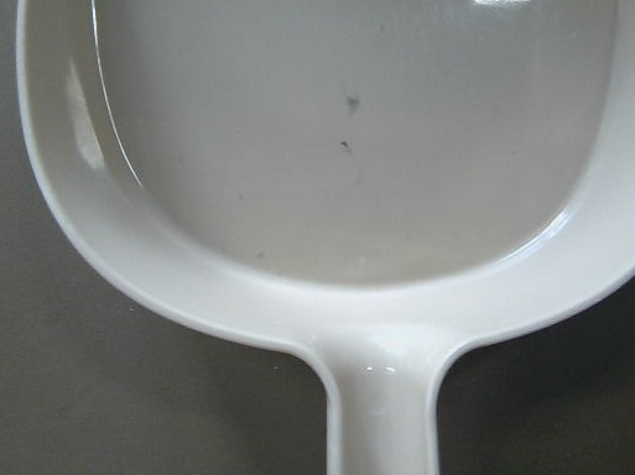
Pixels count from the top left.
Q: From the camera, how far is the spot at pixel <402, 322>? Measure in cm.
A: 20.5 cm
Q: What is the depth value of the spot at pixel <328, 1>? Measure in cm.
A: 22.4 cm
Q: From this vantage point, how far off is the spot at pixel <42, 250>? Measure in cm.
A: 22.0 cm
Q: Range to the spot at pixel <617, 324>? Measure in cm.
A: 22.3 cm
